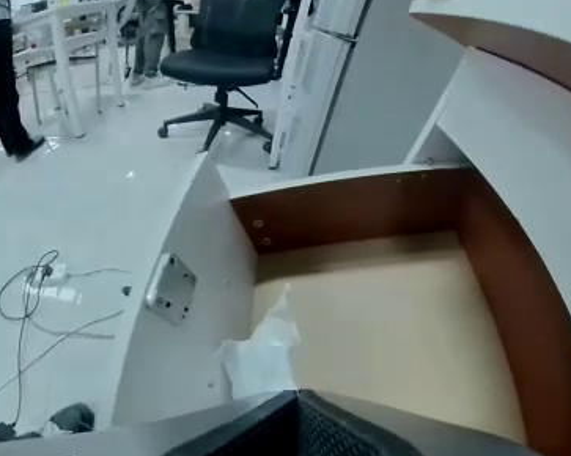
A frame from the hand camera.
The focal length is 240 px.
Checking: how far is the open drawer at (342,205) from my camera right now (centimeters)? 26.5 cm.
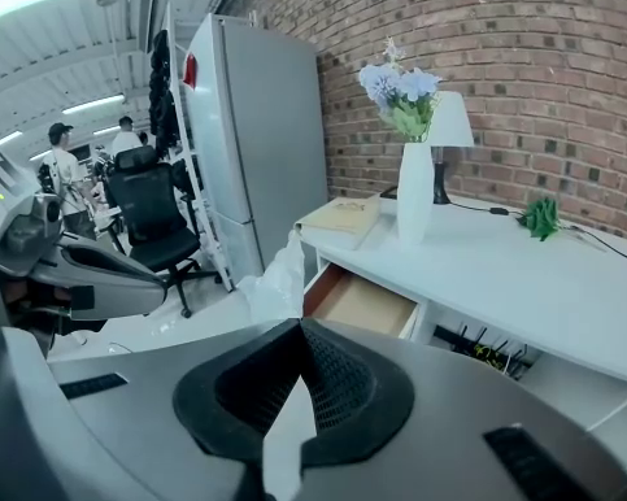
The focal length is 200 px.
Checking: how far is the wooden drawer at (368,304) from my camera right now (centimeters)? 58.2 cm.
